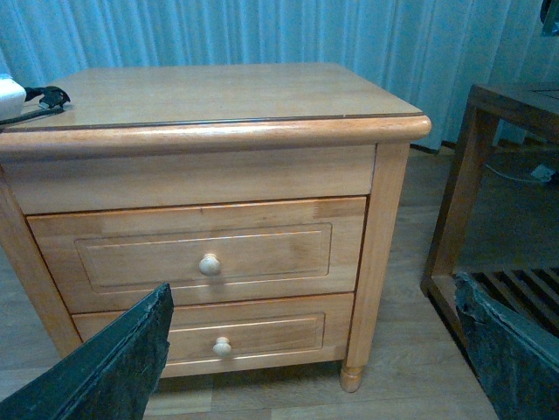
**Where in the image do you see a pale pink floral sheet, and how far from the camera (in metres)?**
not in the image

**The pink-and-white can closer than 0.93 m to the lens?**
not visible

